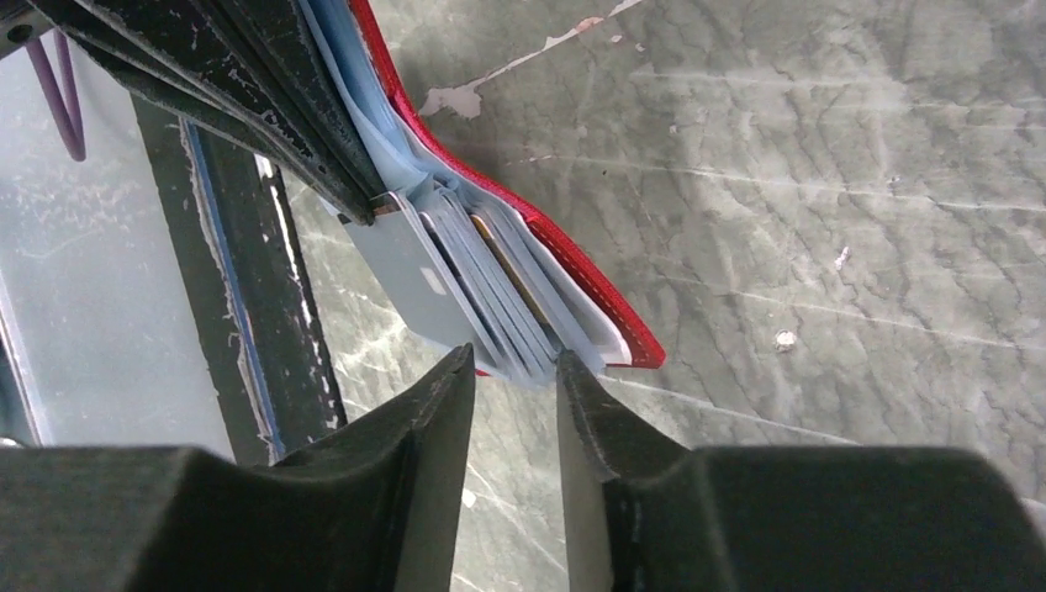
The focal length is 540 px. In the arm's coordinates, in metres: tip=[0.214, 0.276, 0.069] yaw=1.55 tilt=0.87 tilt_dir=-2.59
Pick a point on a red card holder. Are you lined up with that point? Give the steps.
Red card holder: at (644, 348)
Going straight down, the gripper lands at: (512, 360)
Error right in the picture ≈ 0.030 m
Error up in the picture ≈ 0.003 m
Picture right, in the arm's axes = (cos(yaw), sin(yaw)) = (cos(1.55), sin(1.55)) = (0.021, 1.000)
Picture up, in the arm's axes = (-sin(yaw), cos(yaw)) = (-1.000, 0.021)
Move = error right × picture right + error up × picture up = 0.030 × (0.021, 1.000) + 0.003 × (-1.000, 0.021) = (-0.002, 0.030) m
New position = tip + move = (0.214, 0.276) + (-0.002, 0.030) = (0.212, 0.306) m
Length of the move = √((-0.002)² + 0.030²) = 0.030 m
Lined up (within 0.02 m)? 0.030 ≥ 0.02, so no
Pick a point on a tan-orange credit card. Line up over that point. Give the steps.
Tan-orange credit card: at (477, 221)
Going straight down, the gripper lands at: (512, 360)
Error right in the picture ≈ -0.003 m
Error up in the picture ≈ 0.038 m
Picture right, in the arm's axes = (cos(yaw), sin(yaw)) = (cos(1.55), sin(1.55)) = (0.021, 1.000)
Picture up, in the arm's axes = (-sin(yaw), cos(yaw)) = (-1.000, 0.021)
Move = error right × picture right + error up × picture up = -0.003 × (0.021, 1.000) + 0.038 × (-1.000, 0.021) = (-0.038, -0.002) m
New position = tip + move = (0.214, 0.276) + (-0.038, -0.002) = (0.176, 0.274) m
Length of the move = √((-0.038)² + (-0.002)²) = 0.038 m
Lined up already (within 0.02 m)? 0.038 ≥ 0.02, so no
